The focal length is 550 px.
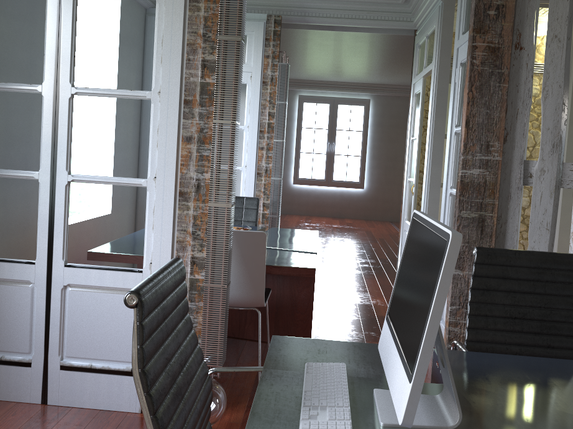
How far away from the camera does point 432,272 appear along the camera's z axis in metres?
1.19

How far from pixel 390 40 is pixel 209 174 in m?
5.57

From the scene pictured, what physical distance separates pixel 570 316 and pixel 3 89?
2.78 metres

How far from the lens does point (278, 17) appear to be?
560 cm

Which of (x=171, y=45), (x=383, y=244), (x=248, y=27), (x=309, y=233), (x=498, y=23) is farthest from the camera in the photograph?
(x=383, y=244)

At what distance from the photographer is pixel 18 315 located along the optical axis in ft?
9.32

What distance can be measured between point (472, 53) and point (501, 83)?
0.19 metres

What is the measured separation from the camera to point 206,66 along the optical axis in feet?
8.56

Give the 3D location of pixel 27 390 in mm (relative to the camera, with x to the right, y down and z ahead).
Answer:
(-1321, 893, 2868)

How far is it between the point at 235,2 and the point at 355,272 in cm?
450

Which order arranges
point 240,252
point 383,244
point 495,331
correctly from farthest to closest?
point 383,244 → point 240,252 → point 495,331

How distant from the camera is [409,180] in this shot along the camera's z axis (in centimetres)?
574

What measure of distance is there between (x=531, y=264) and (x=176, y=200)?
163 cm

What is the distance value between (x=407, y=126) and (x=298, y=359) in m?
4.88

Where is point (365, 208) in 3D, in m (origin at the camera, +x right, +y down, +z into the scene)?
(1.76, -0.13, 12.30)

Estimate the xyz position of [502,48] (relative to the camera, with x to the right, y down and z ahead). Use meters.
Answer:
(0.97, -0.74, 2.42)

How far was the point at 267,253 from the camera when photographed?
3808 millimetres

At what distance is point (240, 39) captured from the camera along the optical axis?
8.39 ft

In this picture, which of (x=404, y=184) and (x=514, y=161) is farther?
(x=404, y=184)

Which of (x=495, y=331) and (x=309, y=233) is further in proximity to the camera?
(x=309, y=233)

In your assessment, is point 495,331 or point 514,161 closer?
point 495,331

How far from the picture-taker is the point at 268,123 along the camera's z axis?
5.72 metres

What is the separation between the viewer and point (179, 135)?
2.68 meters
